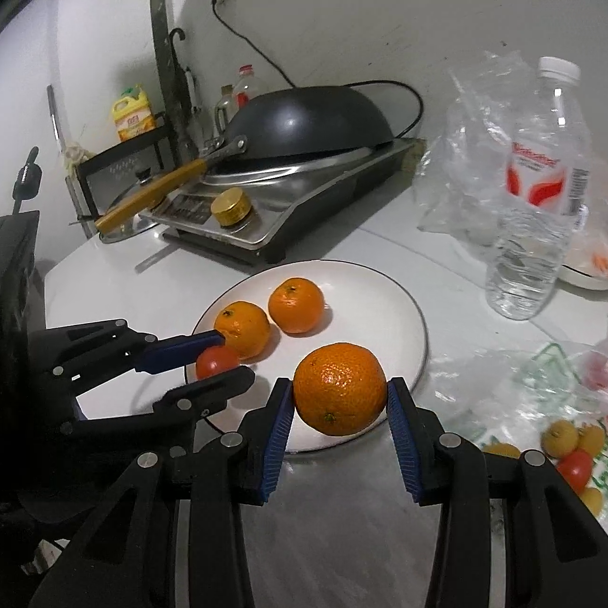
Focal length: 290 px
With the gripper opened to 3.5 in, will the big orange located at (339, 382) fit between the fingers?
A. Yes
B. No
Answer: A
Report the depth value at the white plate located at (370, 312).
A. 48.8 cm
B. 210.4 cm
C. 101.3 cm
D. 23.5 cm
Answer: D
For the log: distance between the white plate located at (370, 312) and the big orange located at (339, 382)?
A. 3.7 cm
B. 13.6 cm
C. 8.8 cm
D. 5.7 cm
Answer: B
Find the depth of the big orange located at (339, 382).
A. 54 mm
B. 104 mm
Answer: B
